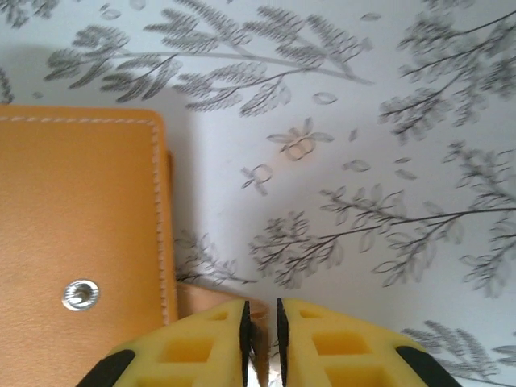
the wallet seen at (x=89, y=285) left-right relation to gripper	Left.
